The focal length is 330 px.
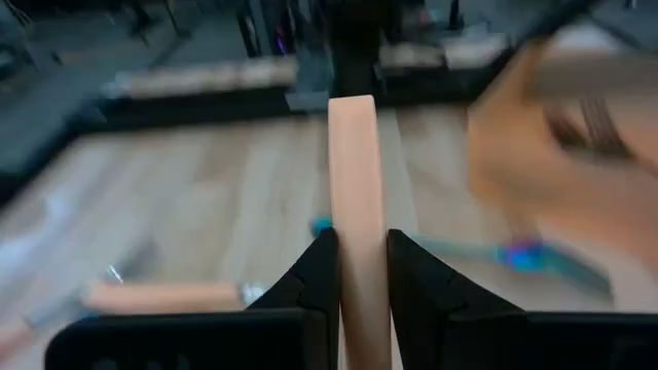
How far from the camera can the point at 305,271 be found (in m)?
0.075

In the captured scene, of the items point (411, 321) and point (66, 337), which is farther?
point (411, 321)

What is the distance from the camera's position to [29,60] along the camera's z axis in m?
3.080

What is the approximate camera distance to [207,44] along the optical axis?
2962mm

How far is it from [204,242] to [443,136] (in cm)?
24.8

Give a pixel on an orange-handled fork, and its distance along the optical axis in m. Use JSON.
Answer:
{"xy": [350, 206], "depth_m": 0.098}

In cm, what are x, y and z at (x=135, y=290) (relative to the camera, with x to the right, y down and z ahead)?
(-13.9, 7.2, 23.3)

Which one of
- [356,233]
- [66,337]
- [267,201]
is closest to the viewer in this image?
[66,337]

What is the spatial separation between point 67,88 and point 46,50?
115.8 cm

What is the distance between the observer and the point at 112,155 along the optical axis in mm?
386

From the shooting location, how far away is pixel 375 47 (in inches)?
14.11

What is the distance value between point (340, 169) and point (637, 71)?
1.168ft

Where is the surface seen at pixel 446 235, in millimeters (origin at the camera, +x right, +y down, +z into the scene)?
(85, 36, 248)

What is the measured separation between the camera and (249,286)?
0.235m

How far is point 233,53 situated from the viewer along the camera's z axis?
2.703 meters

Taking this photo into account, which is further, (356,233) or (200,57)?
(200,57)

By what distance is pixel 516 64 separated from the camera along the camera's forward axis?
324 millimetres

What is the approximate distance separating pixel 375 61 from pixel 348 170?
12.02 inches
